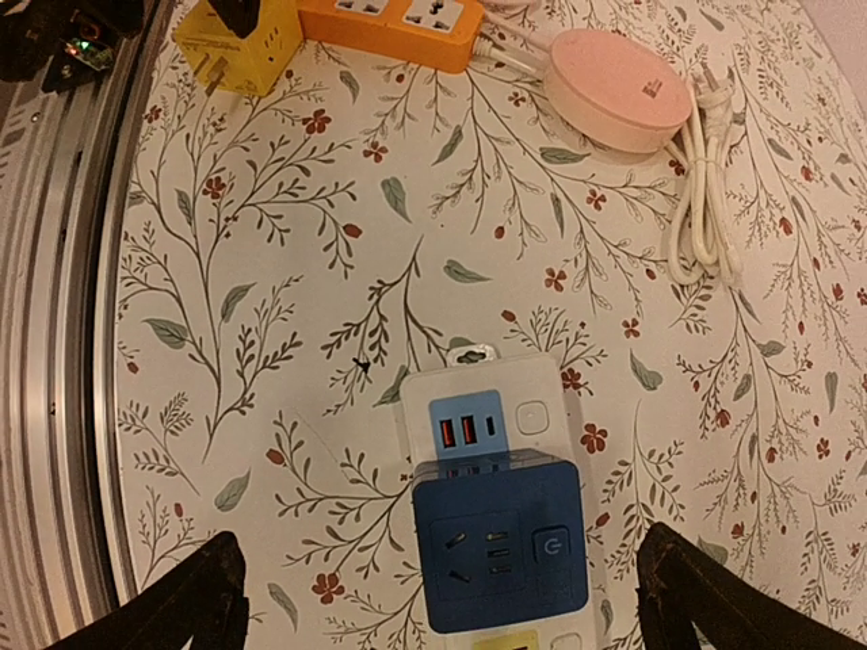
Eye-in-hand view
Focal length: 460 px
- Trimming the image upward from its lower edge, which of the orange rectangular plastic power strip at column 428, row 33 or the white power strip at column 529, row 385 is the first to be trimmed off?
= the white power strip
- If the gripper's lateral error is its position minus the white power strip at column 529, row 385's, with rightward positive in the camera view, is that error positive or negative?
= negative
